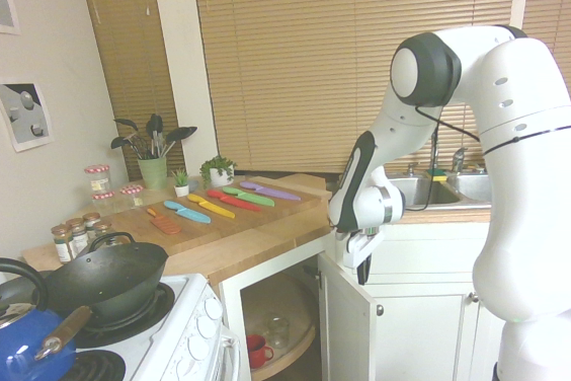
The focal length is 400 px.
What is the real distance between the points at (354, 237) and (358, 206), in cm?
15.6
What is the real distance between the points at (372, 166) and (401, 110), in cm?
12.8
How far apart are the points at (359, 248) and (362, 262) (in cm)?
6.7
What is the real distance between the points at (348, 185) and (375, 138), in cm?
12.0
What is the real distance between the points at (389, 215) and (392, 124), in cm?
24.0
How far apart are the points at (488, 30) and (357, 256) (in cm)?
59.1
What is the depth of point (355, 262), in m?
1.04
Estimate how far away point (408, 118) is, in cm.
72.1
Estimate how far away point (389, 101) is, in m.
0.73
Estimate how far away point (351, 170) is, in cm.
84.4
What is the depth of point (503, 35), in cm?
58.3
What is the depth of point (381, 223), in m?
0.93
